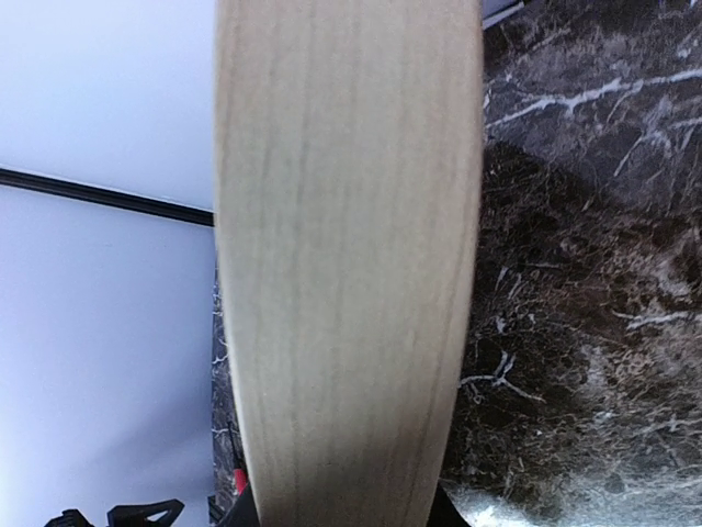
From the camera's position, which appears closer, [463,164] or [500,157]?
[463,164]

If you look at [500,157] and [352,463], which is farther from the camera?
[500,157]

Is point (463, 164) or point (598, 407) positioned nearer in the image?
point (463, 164)

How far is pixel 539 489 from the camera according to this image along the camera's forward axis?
241 millimetres

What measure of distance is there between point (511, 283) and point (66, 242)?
2.919ft

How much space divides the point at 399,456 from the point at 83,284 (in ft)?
2.922

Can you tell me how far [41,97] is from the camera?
0.437 metres

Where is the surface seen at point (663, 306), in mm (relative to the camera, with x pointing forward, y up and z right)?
(197, -30, 228)

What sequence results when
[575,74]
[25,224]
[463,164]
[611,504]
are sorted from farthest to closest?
[25,224] > [575,74] > [611,504] > [463,164]

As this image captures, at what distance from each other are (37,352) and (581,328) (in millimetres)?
935

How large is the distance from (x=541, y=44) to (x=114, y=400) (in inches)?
38.44

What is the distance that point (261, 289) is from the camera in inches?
2.19

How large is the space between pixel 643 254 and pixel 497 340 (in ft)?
0.475

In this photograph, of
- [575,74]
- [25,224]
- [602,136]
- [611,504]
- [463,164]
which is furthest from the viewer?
[25,224]

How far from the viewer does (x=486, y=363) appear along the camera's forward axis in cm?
30.8

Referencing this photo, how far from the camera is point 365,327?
0.059 m

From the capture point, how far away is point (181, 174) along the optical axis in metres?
0.734

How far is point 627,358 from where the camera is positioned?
21.2 centimetres

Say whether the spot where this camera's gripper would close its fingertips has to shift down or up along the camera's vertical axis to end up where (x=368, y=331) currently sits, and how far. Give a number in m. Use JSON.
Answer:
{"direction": "up", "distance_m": 0.041}

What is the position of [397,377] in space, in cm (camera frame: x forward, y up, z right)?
(6.1, -1.9, 1.0)

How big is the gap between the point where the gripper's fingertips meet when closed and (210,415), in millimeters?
866

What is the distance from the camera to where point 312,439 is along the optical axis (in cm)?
6.3

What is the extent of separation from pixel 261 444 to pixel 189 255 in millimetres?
927

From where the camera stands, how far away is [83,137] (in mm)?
569

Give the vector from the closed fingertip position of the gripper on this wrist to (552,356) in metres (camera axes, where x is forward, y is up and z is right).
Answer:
(0.168, -0.021, 0.168)

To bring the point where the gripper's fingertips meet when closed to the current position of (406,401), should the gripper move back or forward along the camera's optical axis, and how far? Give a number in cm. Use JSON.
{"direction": "back", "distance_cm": 3.1}

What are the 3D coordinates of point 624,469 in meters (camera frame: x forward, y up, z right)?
(0.192, -0.150, 0.208)
